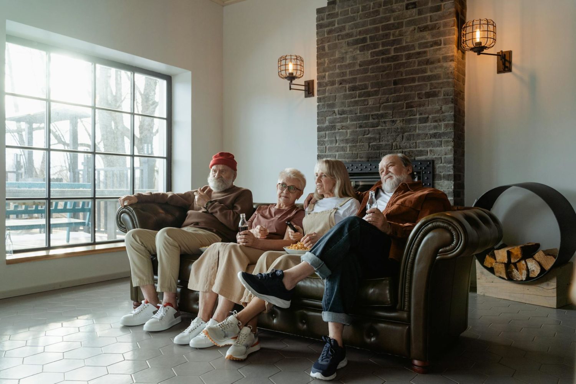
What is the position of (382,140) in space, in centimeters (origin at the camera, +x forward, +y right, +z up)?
(442, 93, 50)

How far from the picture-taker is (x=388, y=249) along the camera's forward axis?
2.34 metres

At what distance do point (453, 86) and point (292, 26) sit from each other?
2171mm

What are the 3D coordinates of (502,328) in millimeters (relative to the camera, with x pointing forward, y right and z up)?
(2865, 1372, -874)

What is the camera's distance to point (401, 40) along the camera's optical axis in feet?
14.2

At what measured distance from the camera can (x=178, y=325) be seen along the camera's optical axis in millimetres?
2893

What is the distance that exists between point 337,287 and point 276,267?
396 mm

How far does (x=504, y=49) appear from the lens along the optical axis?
4070 mm

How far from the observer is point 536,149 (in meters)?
3.92

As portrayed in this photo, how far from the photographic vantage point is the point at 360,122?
4570mm

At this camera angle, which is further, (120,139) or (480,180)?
(120,139)

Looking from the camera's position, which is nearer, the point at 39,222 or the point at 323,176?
the point at 323,176

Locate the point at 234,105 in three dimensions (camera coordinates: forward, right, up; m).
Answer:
(5.82, -0.70, 1.12)

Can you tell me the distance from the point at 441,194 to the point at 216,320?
1451 mm

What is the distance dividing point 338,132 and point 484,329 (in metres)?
2.50

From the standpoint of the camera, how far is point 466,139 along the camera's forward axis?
4.28 m

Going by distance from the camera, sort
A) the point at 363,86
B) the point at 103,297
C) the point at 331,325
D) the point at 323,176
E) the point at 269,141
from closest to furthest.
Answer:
the point at 331,325
the point at 323,176
the point at 103,297
the point at 363,86
the point at 269,141

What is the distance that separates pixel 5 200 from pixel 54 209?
627 millimetres

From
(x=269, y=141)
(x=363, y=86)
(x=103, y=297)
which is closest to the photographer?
(x=103, y=297)

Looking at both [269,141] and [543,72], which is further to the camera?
[269,141]

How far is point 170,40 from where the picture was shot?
5.14 meters

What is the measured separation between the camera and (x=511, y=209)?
4.05 meters

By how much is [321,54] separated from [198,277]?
10.0 feet
